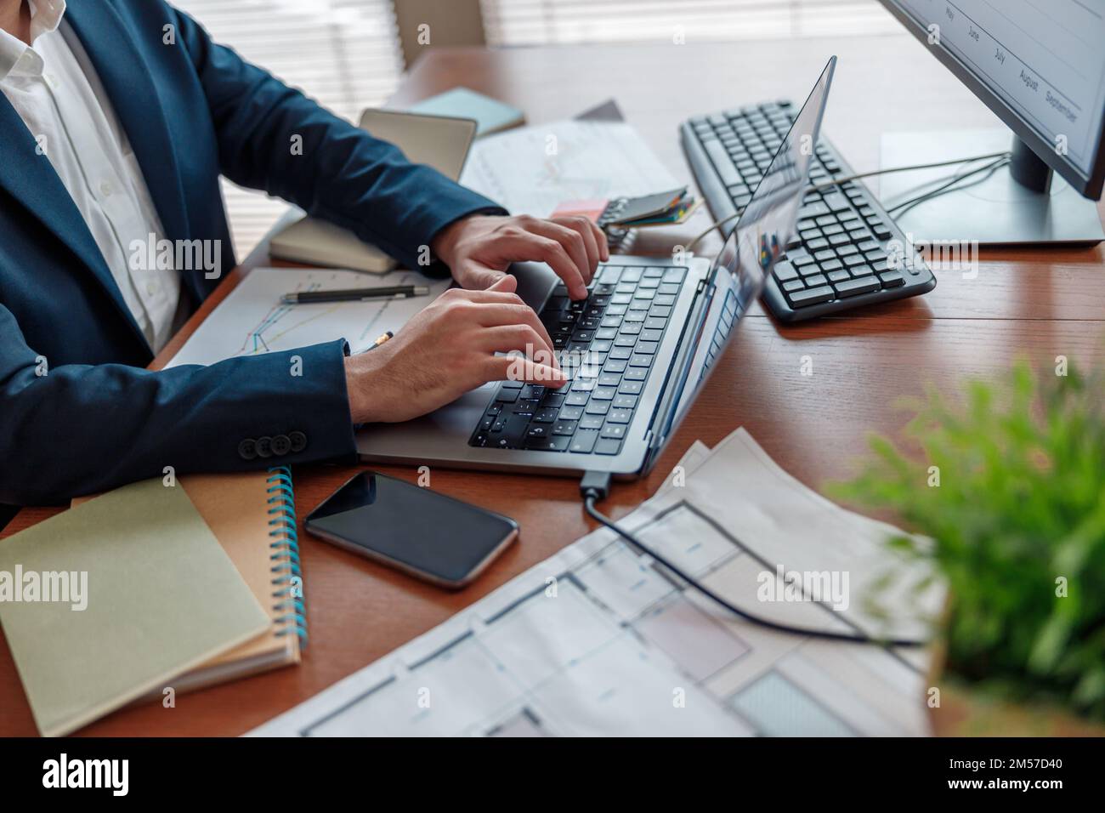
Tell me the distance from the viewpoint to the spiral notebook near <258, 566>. 100.7 centimetres.
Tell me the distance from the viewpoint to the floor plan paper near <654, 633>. 93.7 centimetres.
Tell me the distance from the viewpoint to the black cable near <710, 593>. 94.9 centimetres.
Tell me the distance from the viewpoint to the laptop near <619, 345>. 117.1 centimetres.
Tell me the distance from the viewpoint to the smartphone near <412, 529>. 102.4 centimetres.
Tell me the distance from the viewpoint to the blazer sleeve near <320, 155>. 142.5 centimetres.
